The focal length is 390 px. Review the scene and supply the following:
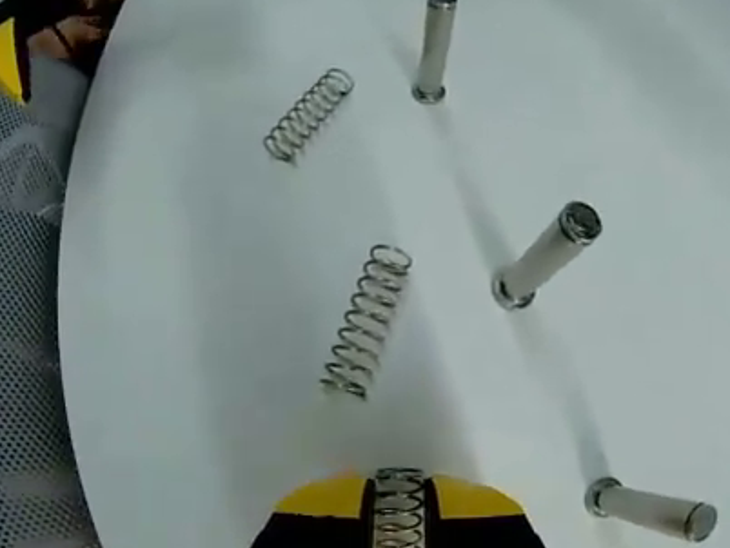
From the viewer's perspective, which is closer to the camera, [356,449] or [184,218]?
[356,449]

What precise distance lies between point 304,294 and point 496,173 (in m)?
0.097

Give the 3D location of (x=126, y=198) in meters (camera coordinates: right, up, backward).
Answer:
(-0.118, 0.040, -0.161)

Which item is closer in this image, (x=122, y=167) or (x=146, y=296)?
(x=146, y=296)

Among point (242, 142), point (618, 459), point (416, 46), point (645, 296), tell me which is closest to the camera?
point (618, 459)

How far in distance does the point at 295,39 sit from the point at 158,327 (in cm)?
17.8

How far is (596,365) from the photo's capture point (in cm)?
12.7

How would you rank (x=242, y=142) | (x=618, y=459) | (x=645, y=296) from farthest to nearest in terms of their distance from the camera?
(x=242, y=142) → (x=645, y=296) → (x=618, y=459)

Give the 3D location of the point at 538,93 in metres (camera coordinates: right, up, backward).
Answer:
(0.092, 0.101, -0.179)

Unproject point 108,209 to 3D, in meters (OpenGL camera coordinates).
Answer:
(-0.128, 0.035, -0.160)

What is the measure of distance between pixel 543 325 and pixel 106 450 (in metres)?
0.183

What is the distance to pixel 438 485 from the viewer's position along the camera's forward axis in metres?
0.093

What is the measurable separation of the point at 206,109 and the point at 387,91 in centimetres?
9.5

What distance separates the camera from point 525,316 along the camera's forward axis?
135 mm

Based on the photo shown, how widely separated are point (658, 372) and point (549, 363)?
0.183 feet

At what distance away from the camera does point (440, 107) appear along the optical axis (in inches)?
6.83

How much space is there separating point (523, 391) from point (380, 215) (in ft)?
0.284

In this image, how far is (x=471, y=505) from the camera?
82 mm

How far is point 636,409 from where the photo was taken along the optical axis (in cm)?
11.9

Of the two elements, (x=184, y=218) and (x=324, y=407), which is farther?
(x=184, y=218)

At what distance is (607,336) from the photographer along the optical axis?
0.131m

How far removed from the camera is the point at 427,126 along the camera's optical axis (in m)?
0.169

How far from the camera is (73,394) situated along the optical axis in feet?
0.418
